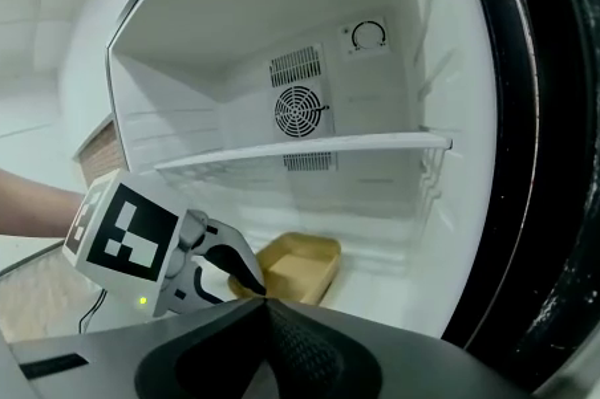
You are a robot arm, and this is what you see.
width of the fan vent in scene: 8.0 cm
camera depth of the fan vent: 30.4 cm
